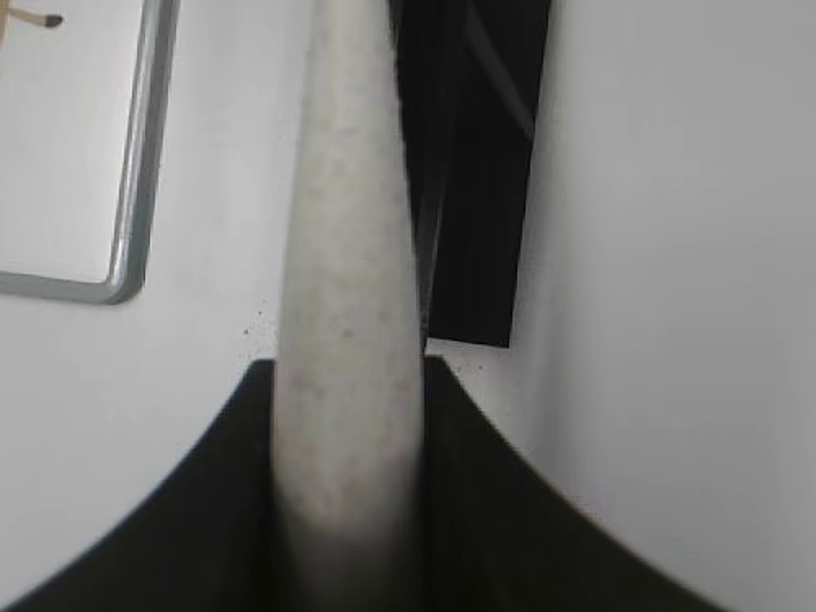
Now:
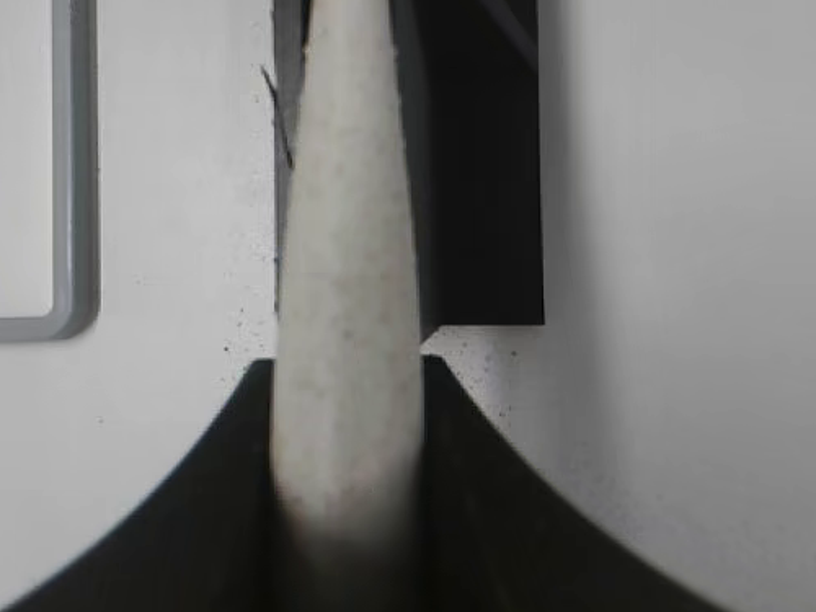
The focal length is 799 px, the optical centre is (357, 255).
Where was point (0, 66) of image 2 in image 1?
[89, 65]
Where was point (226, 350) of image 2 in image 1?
[245, 332]
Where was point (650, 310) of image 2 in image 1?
[593, 350]
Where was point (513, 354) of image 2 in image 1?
[480, 369]
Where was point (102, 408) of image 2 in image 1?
[133, 364]
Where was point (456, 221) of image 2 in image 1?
[451, 255]
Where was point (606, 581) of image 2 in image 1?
on the gripper
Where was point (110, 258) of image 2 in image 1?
[158, 241]
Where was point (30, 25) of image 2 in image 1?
[120, 35]
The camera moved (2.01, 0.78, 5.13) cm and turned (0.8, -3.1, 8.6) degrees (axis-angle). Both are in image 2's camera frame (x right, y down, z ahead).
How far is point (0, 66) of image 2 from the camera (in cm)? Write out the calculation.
In image 1: (89, 65)
Lens distortion: small
With the camera's turn undone = (89, 65) rotated by (-0.8, 3.1, -8.6) degrees = (113, 118)
Parallax in x = 113 - 0 = 113 px
Pixels from centre = 113 - 357 = -244 px
Depth = (focal length · move right - pixels from centre · move ahead) / parallax = (799 · 2.01 - (-244) · 5.13) / 113 = (1605.99 - (-1251.72)) / 113 = 2857.71 / 113 = 25.3 cm
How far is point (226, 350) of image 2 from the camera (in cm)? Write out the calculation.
In image 1: (245, 332)
Lens distortion: small
With the camera's turn undone = (245, 332) rotated by (-0.8, 3.1, -8.6) degrees = (302, 355)
Parallax in x = 302 - 226 = 76 px
Pixels from centre = 302 - 357 = -55 px
Depth = (focal length · move right - pixels from centre · move ahead) / parallax = (799 · 2.01 - (-55) · 5.13) / 76 = (1605.99 - (-282.15)) / 76 = 1888.14 / 76 = 24.8 cm
